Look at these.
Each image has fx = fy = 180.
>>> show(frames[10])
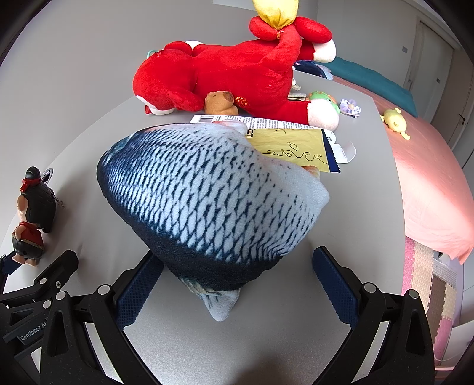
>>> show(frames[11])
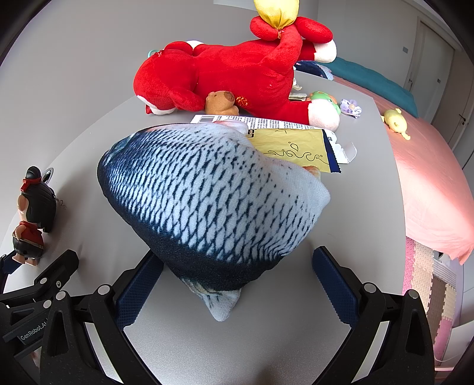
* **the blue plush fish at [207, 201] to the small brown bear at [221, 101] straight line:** 0.14 meters
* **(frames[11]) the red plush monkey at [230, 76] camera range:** 0.16 meters
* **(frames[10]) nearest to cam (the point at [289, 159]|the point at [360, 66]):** The point at [289, 159]
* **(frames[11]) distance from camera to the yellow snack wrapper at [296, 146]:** 0.13 meters
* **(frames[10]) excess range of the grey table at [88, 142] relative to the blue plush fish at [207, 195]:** 0.12 meters
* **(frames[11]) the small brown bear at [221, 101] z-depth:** 0.17 meters
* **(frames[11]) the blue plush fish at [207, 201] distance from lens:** 0.08 meters
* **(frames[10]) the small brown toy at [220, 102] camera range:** 0.17 meters
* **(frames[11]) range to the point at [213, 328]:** 0.09 meters
